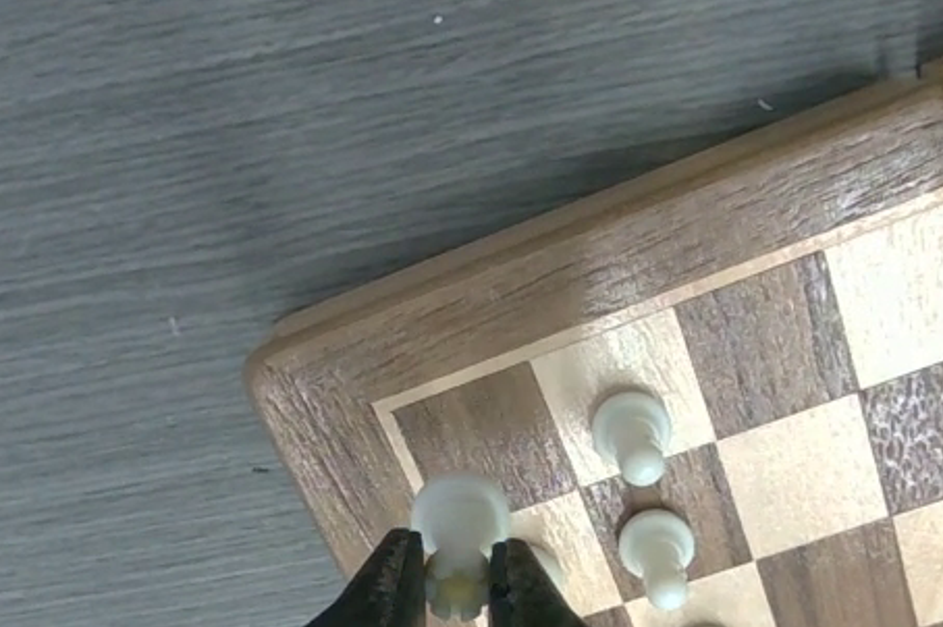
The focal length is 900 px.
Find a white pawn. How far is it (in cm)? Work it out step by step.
Position in the image: (657, 542)
Opposite edges: (657, 509), (657, 607)
Size in the image = 607 - 509 = 98 px
Actual size ≈ 2.1 cm
Depth = focal length * actual size / size in the image = 900 * 2.1 / 98 = 19.3 cm
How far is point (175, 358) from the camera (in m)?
0.208
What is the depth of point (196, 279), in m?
0.201
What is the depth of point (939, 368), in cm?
17.8
